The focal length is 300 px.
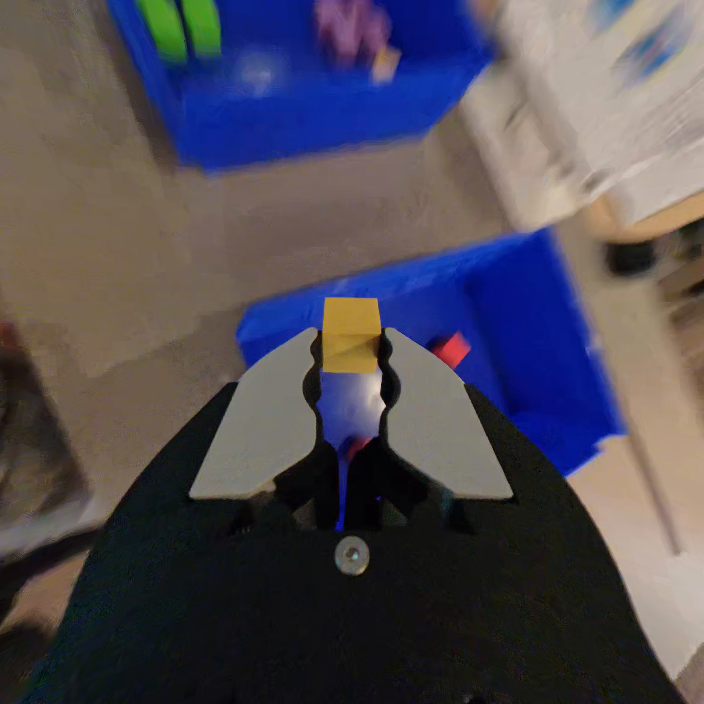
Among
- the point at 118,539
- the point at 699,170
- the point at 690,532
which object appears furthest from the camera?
the point at 690,532

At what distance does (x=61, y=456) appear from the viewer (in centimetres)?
31.8

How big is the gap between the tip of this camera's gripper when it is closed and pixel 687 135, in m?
0.37

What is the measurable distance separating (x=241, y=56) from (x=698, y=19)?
1.316ft

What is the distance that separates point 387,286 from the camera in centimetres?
25.2

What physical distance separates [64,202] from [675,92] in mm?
529

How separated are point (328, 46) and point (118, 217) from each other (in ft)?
1.00

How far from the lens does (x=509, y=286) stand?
1.065ft

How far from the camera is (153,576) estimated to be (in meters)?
0.05

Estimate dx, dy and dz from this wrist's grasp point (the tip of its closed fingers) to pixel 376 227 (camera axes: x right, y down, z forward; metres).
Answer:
(0.028, -0.133, 0.190)

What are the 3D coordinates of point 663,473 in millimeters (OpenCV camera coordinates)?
(463, 180, 439)

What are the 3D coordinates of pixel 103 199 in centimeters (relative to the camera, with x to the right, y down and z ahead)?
(-21.4, -13.1, 25.4)

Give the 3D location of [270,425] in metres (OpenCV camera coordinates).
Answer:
(-0.022, 0.020, 0.079)

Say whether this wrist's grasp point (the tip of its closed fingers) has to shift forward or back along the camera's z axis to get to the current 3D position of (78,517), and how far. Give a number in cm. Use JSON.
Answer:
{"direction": "forward", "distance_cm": 21.6}

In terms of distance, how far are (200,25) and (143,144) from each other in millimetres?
121

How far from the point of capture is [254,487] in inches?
2.52

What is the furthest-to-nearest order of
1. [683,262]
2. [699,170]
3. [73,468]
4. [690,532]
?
[683,262]
[690,532]
[73,468]
[699,170]

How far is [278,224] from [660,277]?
7.514ft

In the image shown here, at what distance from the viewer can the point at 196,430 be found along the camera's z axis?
0.254 ft

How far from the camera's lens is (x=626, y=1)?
0.25 m

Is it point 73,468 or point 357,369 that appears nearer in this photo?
point 357,369

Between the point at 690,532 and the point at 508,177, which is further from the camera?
the point at 690,532

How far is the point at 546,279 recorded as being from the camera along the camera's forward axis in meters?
0.29

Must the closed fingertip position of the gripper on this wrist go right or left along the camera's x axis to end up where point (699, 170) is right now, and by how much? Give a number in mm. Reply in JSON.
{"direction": "right", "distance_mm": 310}

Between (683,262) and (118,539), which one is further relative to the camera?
(683,262)

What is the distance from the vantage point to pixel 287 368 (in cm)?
10.0

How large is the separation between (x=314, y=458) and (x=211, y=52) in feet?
1.36
